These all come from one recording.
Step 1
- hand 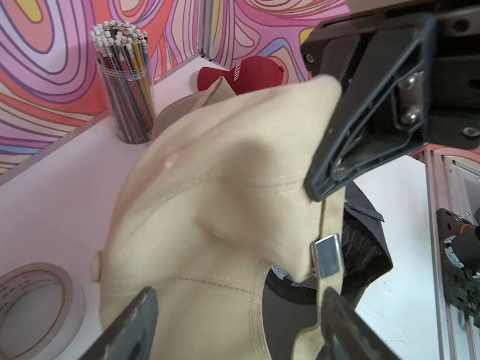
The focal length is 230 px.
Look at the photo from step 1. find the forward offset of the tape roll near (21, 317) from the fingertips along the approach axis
around 11.3 centimeters
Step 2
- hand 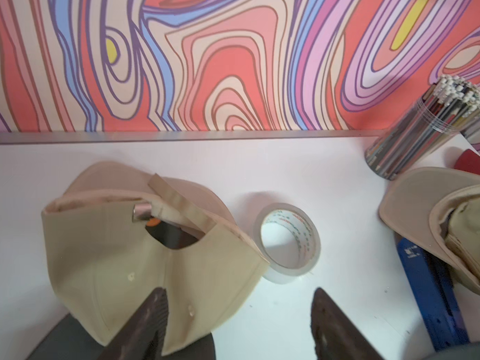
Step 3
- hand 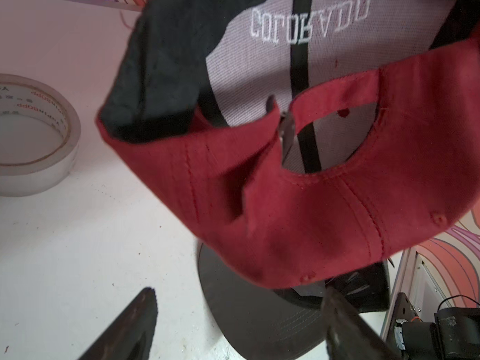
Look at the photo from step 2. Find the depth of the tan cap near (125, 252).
around 25.0 centimeters
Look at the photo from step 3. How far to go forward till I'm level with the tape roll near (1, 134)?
around 15.8 centimeters
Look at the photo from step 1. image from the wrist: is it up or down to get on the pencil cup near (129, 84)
up
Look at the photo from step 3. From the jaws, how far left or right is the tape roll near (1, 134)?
left: 23.3 centimeters
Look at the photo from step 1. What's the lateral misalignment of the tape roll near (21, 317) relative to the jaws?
left: 26.0 centimeters
